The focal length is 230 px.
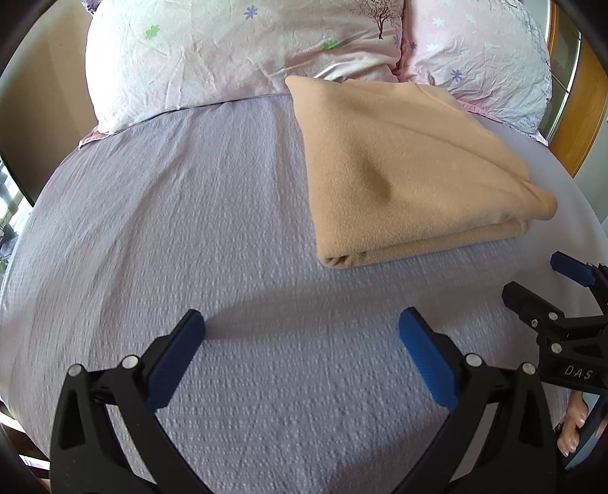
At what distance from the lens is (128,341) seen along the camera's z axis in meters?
0.101

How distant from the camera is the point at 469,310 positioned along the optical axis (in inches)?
4.46

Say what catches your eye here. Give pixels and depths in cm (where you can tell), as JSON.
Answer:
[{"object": "tan fleece garment", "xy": [402, 171]}, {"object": "wooden headboard", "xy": [581, 95]}, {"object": "lilac bed sheet", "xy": [189, 227], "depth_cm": 14.7}]

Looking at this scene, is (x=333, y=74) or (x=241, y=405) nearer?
(x=241, y=405)

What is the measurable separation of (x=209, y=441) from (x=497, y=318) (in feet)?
0.591

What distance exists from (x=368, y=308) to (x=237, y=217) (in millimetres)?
101

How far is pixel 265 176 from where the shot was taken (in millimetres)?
174

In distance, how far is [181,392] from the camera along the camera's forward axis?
0.090 meters

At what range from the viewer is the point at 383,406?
8.9 cm

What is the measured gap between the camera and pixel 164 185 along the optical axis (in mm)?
172

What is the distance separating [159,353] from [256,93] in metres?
0.323

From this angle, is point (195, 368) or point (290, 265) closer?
point (195, 368)

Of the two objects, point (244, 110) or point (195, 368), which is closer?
point (195, 368)

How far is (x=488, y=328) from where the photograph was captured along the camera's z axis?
10.5cm

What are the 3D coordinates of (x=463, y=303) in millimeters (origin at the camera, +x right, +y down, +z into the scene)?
(97, 31, 116)

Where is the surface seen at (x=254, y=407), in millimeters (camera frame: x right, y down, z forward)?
(-23, 72, 90)

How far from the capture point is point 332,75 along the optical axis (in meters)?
0.252
